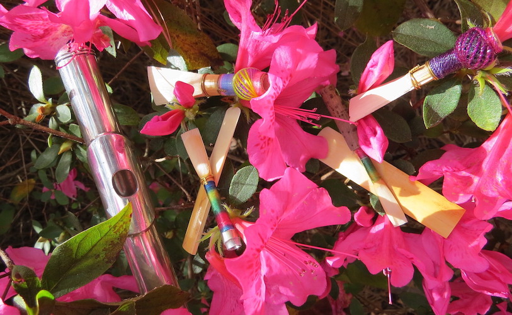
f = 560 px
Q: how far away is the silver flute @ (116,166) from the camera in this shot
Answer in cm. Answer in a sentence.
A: The distance between the lens and the silver flute @ (116,166) is 25.7 cm.
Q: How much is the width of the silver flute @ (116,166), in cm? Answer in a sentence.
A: The breadth of the silver flute @ (116,166) is about 2.2 cm.
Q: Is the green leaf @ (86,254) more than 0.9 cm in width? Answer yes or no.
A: yes
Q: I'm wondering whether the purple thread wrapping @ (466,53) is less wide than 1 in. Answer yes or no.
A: yes
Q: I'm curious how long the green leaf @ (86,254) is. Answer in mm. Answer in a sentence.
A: The maximum extent of the green leaf @ (86,254) is roughly 47 mm.
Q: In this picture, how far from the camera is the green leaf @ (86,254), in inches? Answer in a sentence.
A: The camera sees the green leaf @ (86,254) at a depth of 9.3 in.
